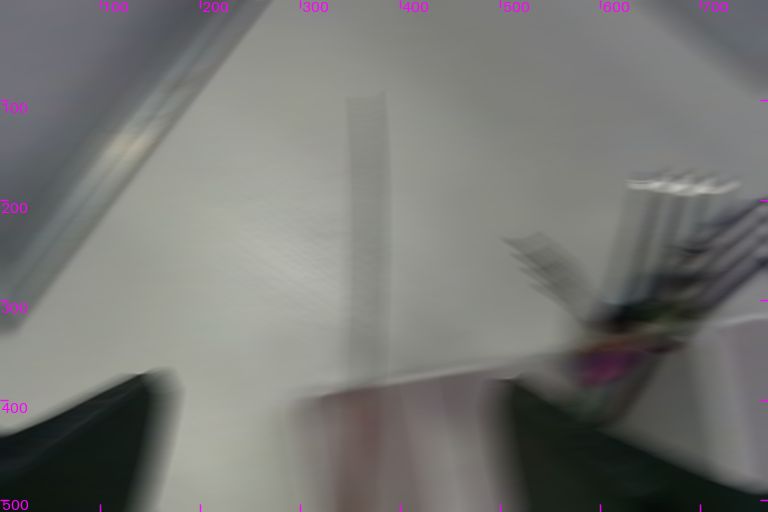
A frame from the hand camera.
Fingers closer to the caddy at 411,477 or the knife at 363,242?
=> The caddy.
